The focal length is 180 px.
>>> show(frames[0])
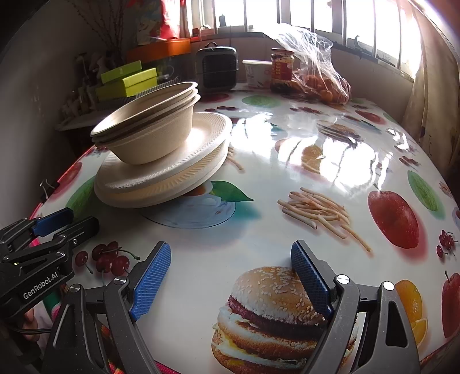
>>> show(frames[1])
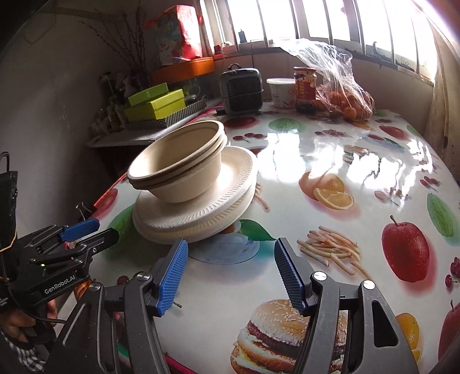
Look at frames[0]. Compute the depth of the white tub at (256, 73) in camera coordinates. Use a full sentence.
Looking through the camera, the white tub at (256, 73) is about 43.1cm away.
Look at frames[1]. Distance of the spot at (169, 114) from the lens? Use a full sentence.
The spot at (169, 114) appears at a camera distance of 56.8cm.
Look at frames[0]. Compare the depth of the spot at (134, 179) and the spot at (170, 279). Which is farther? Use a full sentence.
Between the spot at (134, 179) and the spot at (170, 279), the more distant from the lens is the spot at (134, 179).
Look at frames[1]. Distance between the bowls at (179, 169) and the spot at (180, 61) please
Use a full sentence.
The vector from the bowls at (179, 169) to the spot at (180, 61) has a length of 68.7cm.
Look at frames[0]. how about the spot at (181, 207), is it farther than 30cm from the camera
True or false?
False.
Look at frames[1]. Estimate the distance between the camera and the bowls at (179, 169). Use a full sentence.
In camera coordinates, the bowls at (179, 169) have a depth of 15.5cm.
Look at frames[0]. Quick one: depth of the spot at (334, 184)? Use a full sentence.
The range from the camera to the spot at (334, 184) is 16.3cm.
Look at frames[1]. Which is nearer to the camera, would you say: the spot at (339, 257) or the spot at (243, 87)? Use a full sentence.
Weighing the spot at (339, 257) against the spot at (243, 87) for camera distance, the nearer is the spot at (339, 257).
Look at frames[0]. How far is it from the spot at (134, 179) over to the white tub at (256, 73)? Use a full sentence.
In the real scene, the spot at (134, 179) and the white tub at (256, 73) are separated by 47.8cm, point to point.
